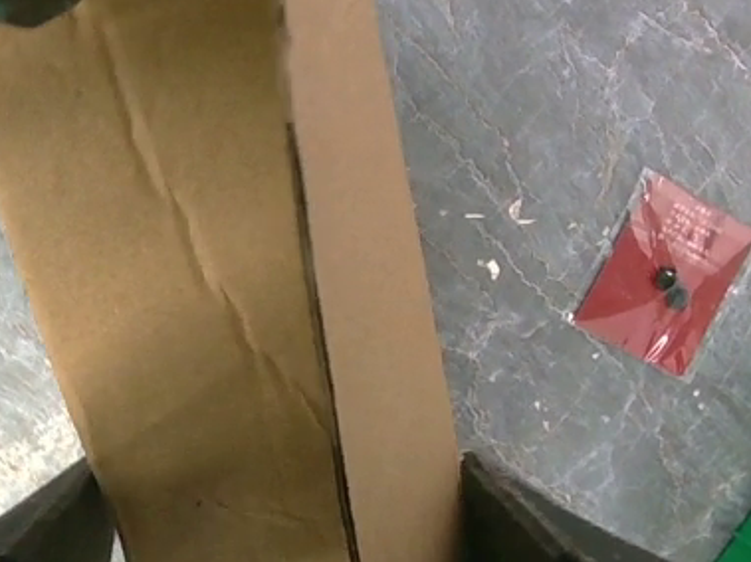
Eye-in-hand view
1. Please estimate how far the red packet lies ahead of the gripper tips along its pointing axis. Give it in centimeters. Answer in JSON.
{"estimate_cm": 14.9}
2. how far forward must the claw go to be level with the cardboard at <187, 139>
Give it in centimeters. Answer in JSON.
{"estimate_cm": 1.4}
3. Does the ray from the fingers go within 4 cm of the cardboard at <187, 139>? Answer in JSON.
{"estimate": false}
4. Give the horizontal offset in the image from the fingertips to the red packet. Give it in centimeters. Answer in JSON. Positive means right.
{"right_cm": 15.5}
